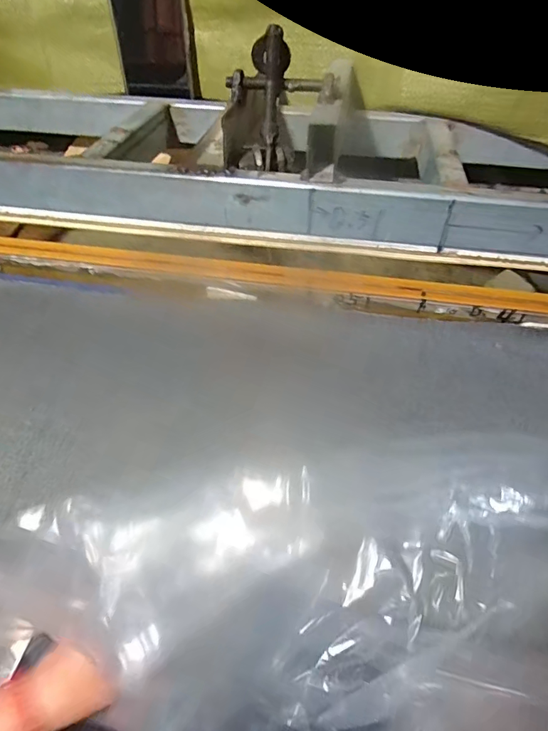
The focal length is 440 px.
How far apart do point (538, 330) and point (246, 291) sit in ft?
0.880

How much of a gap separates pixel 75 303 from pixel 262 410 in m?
0.220

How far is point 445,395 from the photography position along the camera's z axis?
0.377 metres

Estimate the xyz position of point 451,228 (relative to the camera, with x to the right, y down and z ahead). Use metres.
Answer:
(0.130, -0.101, 0.323)

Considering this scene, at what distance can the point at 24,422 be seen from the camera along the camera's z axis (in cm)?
38.0

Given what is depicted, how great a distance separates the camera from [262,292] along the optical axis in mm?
418

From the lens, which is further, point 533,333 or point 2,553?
point 533,333

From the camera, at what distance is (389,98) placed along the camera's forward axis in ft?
1.445

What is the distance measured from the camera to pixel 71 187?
0.352 meters

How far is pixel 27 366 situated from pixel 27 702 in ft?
0.888

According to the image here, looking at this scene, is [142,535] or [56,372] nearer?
[142,535]

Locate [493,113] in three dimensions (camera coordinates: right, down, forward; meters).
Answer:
(0.206, -0.238, 0.414)

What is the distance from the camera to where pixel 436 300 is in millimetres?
388

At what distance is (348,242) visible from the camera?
0.348 meters

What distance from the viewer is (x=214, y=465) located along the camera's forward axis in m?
0.357

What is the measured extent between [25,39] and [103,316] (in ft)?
1.118

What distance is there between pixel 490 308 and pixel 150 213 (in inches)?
11.80

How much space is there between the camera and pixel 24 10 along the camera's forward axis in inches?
18.37

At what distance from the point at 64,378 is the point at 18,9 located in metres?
0.403

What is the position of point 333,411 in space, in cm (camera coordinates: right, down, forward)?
(5.1, 3.9, 37.5)

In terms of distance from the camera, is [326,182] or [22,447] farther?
[22,447]
